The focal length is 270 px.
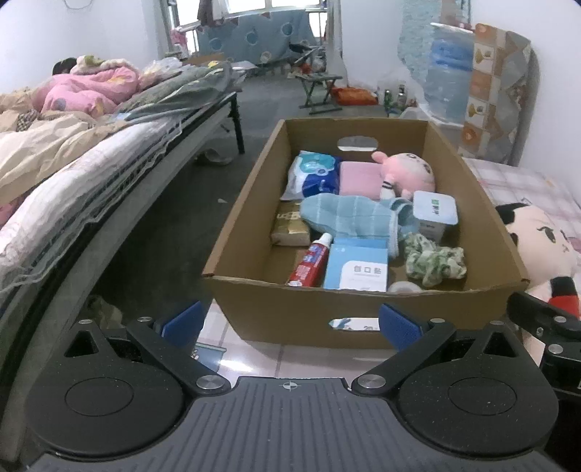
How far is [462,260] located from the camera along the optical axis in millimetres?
286

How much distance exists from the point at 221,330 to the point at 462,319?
10.25 inches

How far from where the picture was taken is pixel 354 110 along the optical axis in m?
2.030

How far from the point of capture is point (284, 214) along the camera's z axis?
0.399m

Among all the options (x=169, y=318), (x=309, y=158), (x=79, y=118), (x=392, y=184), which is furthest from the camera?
(x=79, y=118)

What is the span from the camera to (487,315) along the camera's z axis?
0.203 m

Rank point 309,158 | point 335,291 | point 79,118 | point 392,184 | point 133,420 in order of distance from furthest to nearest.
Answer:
1. point 79,118
2. point 309,158
3. point 392,184
4. point 335,291
5. point 133,420

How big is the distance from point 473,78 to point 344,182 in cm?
65.8

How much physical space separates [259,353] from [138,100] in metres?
0.861

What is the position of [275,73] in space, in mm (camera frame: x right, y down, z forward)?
(-231, -2315, 3285)

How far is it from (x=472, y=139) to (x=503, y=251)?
74.8 centimetres

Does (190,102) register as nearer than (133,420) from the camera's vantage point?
No

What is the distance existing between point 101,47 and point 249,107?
2.031m

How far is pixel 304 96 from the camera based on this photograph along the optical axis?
92.66 inches

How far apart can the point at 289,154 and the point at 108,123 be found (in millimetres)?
502

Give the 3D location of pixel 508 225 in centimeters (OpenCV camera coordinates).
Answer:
(24.0, -1.6, 23.3)

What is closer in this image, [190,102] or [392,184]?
[392,184]

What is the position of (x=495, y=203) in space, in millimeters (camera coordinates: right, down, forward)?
(384, -69, 407)

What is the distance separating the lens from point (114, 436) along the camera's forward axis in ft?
0.114

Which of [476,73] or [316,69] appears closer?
[476,73]

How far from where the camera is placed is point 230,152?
1561mm

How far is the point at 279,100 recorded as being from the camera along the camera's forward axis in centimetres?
233.0

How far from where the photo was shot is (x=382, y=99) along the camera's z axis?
2084 millimetres
